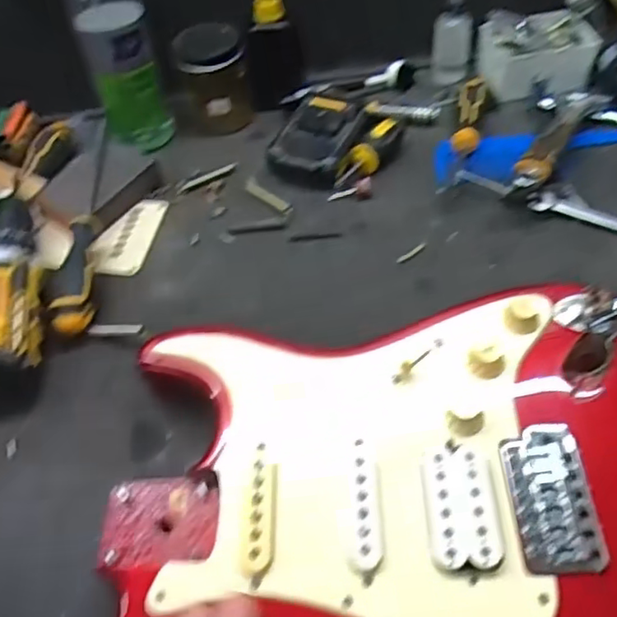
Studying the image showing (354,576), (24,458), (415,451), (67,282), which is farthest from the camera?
(67,282)

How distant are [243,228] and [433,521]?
1.046ft

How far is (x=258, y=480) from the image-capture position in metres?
0.350

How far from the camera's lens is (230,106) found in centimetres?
62.2

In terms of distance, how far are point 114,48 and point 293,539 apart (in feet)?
1.501

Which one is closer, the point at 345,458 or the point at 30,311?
the point at 345,458

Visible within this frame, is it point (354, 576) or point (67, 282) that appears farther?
point (67, 282)

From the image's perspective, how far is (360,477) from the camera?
13.63 inches

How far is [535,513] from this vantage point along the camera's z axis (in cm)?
32.9

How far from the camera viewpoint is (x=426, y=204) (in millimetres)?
542

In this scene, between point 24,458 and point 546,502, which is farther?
point 24,458

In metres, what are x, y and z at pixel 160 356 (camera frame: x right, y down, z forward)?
(-0.103, 0.034, 0.417)

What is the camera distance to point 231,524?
13.31 inches

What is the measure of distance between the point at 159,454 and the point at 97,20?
15.66 inches

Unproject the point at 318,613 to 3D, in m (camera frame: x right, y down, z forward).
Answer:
(0.005, 0.158, 0.308)

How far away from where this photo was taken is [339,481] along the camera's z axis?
0.346 meters

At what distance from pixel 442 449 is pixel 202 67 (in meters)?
0.447

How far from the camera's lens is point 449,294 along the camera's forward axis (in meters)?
0.494

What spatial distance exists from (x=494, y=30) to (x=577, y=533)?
0.538 metres

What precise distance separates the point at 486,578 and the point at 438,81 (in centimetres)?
54.2

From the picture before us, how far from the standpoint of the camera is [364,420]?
1.229 feet

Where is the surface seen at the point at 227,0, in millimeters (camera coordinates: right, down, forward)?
(-90, -342, 662)

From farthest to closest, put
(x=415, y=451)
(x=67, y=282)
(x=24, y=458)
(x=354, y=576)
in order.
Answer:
(x=67, y=282) > (x=24, y=458) > (x=415, y=451) > (x=354, y=576)
